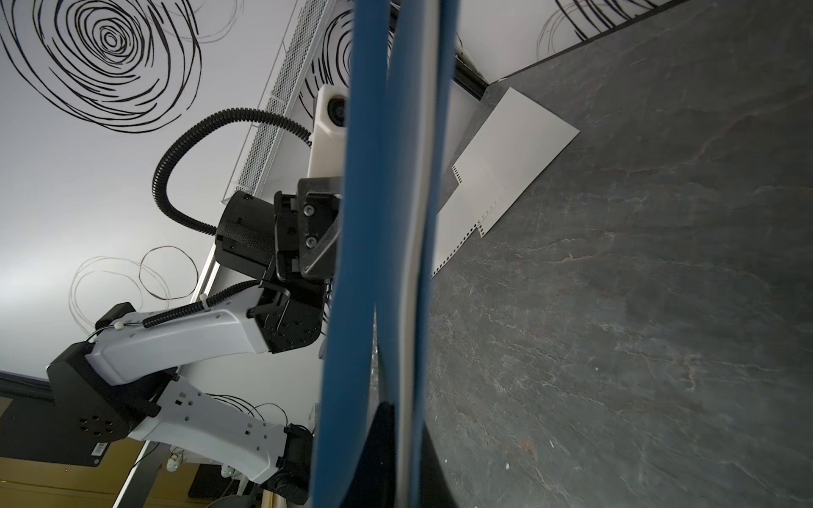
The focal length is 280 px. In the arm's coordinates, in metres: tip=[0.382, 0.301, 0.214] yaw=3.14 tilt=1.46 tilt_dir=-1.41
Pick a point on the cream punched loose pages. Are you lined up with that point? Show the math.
Cream punched loose pages: at (515, 154)
Where the gripper would land, going straight down: below the image
Error right in the image: about 0.051 m
Error up in the image: about 0.397 m
Image right, in the arm's axes = (cos(yaw), sin(yaw)) = (cos(3.14), sin(3.14)) = (-1.000, 0.002)
Image up, in the arm's axes = (-sin(yaw), cos(yaw)) = (-0.002, -1.000)
Move = error right * image right + error up * image up = 0.051 * (-1.000, 0.002) + 0.397 * (-0.002, -1.000) = (-0.052, -0.397) m
Target = tip + move = (0.382, 0.301) + (-0.052, -0.397) = (0.330, -0.096) m
Length of the move = sqrt((-0.052)^2 + (-0.397)^2) = 0.400 m
Lined up (within 0.02 m)? 0.400 >= 0.02, so no
